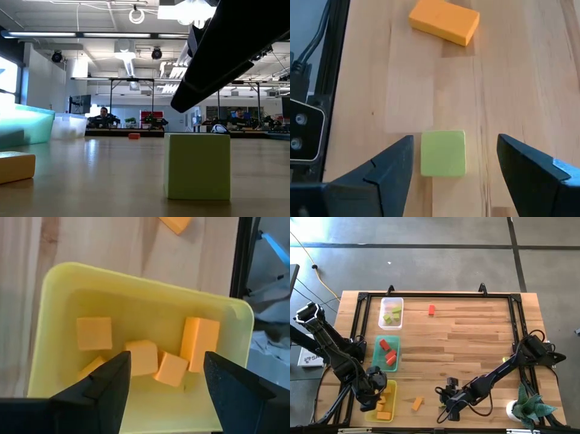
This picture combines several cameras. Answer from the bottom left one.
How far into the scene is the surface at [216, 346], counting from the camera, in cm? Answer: 22.0 centimetres
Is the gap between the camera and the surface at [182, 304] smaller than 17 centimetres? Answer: No
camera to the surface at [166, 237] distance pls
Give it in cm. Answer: 23.0 centimetres
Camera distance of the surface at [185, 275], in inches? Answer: 9.4 inches
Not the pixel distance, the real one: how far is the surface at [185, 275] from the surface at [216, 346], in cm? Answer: 9.3 centimetres
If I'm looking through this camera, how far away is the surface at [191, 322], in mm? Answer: 225 millimetres
